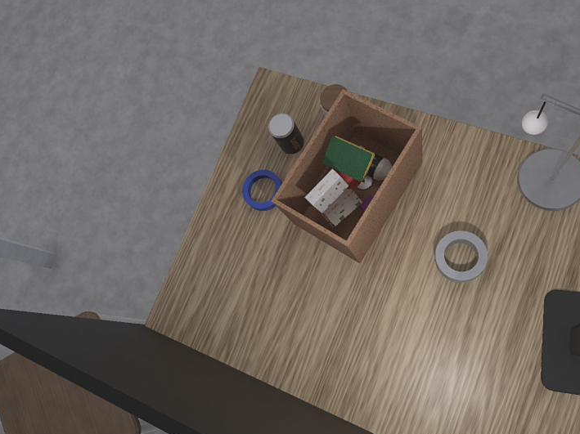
From where this photo was taken, how far away is the box at 326,190 (metres)? A rough figure will do. Tell me briefly. Answer: 1.2 metres.
Find the depth of the ball at 534,123. Report lengths in metres. A rough figure will do. Tell me briefly. Answer: Depth: 1.0 metres.
Pick the farther one: point 392,154 or point 137,37. Answer in a sentence. Answer: The more distant is point 137,37.
how much further is point 281,145 than point 415,141 from the cam
Report lengths in metres. A rough figure will do. Tell me briefly. Answer: About 0.2 metres further away.
Camera distance of the can at 286,133 (metres)? A rough figure will do. Tell me briefly. Answer: Somewhere near 1.3 metres.
Is distance camera to point 310,319 smaller than 0.67 metres? Yes or no? Answer: no
Point 473,377 is less than 2 metres from camera, true? Yes or no? Answer: yes
Quick check: how far is the box at 326,190 from the can at 286,133 (metres)? A rough figure will do. Answer in a sentence. Answer: I get 0.2 metres.
